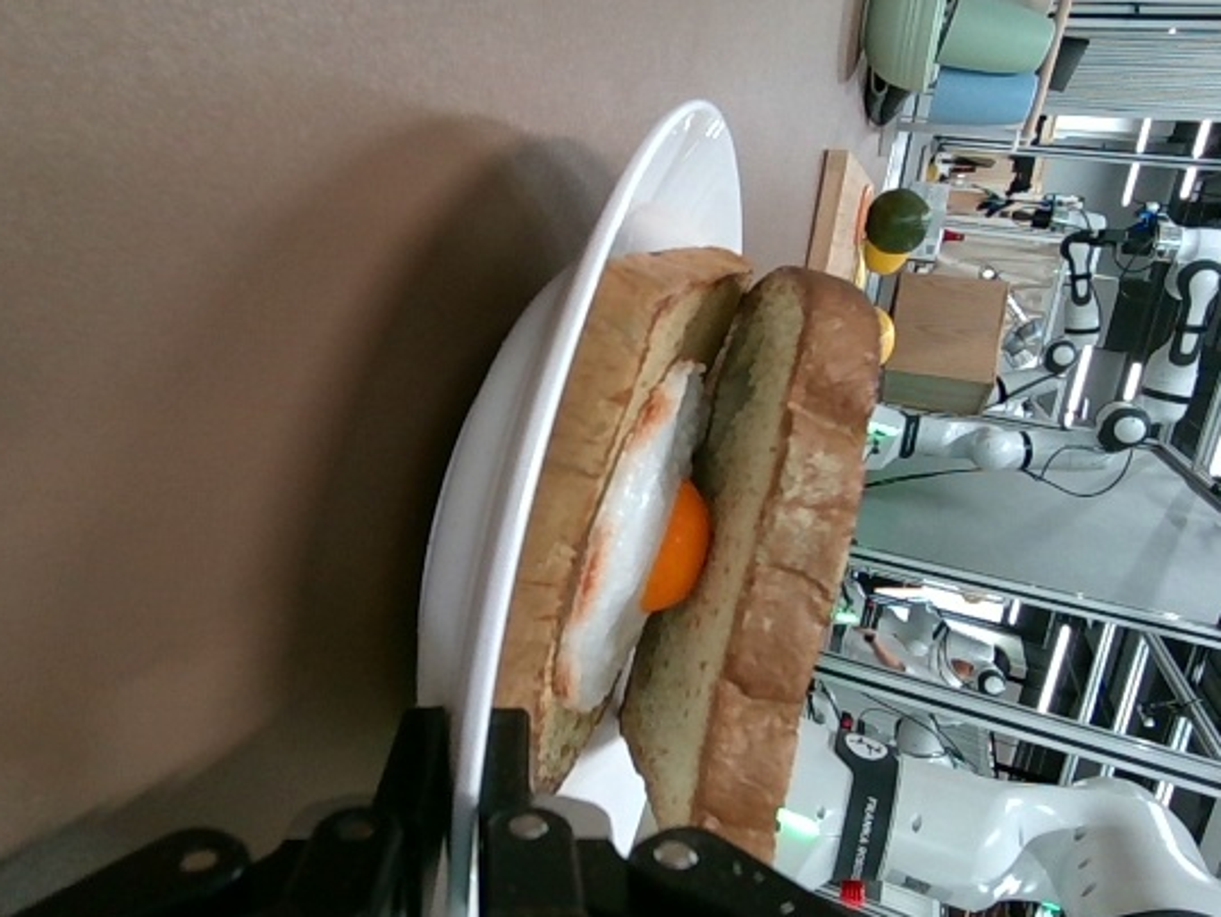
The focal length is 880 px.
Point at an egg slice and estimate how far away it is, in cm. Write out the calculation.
Pixel: (654, 461)
Edge pixels: (576, 709), (684, 362)
Size in the image = sqrt((684 - 576)**2 + (709 - 362)**2) = 363 px
Physical size ~ 8.0 cm
Distance = focal length * physical size / size in the image = 880 * 8.0 / 363 = 19.4 cm
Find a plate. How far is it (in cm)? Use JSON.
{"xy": [679, 196], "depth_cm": 22.1}
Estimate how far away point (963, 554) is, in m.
2.240
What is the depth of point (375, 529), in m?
0.166
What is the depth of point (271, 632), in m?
0.142
